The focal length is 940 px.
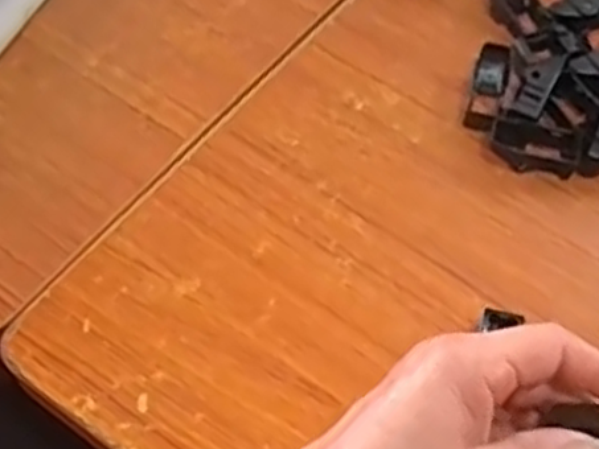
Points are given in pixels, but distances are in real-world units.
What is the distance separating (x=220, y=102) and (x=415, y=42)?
12.8cm

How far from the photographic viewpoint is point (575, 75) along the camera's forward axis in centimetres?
55.0

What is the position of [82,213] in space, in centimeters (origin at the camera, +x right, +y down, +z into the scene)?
(-11.8, -0.5, 52.2)

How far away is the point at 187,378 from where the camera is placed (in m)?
0.470

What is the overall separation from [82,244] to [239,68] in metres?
0.144

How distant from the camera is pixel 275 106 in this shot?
1.844 feet

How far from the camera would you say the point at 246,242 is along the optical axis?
20.22 inches

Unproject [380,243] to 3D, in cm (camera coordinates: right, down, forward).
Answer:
(4.4, 1.1, 51.3)

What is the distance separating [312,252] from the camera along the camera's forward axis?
51.0 cm

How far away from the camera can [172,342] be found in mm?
481

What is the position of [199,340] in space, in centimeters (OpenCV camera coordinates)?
(-5.1, 6.0, 48.1)

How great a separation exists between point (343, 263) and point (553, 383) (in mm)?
172

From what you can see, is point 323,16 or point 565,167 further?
point 323,16

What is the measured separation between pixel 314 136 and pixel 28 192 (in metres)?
0.162

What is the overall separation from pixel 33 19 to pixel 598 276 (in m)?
0.366

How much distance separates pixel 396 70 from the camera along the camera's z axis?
1.900 feet

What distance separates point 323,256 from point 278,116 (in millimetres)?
97

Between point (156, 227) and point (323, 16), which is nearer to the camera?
point (156, 227)

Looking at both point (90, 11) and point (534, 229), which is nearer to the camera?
point (534, 229)

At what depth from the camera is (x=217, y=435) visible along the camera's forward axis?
455 mm

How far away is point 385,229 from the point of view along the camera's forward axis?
1.701 ft
